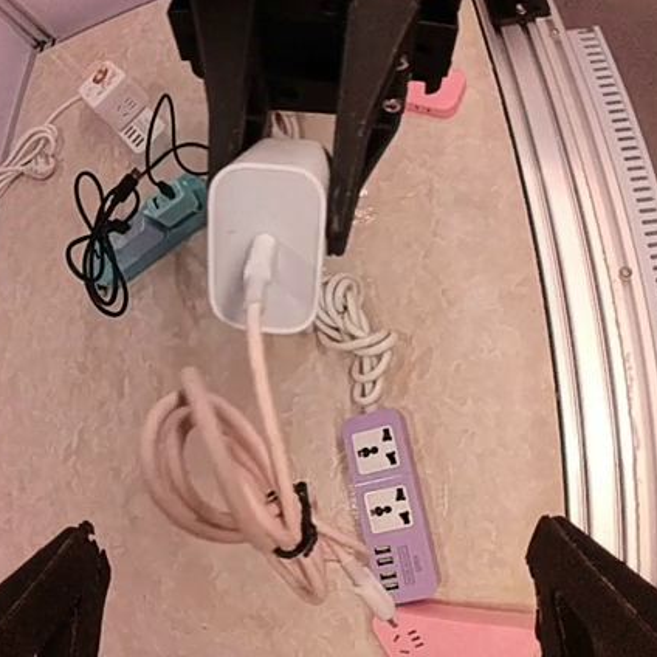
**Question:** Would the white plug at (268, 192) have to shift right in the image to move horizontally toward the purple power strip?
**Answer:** yes

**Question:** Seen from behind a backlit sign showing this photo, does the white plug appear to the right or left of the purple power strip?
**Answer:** right

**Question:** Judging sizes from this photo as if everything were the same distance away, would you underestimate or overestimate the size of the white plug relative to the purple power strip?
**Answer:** overestimate

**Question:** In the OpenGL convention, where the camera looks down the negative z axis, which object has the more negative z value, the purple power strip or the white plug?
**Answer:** the purple power strip

